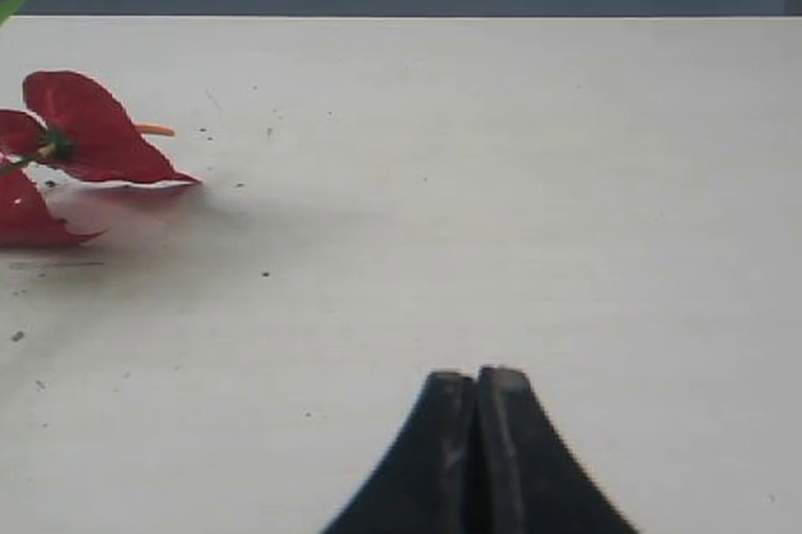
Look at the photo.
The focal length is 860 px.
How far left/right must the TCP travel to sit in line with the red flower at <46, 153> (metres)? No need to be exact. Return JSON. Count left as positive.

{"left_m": 0.20}

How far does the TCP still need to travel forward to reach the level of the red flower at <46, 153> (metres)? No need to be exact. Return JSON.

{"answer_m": 0.30}

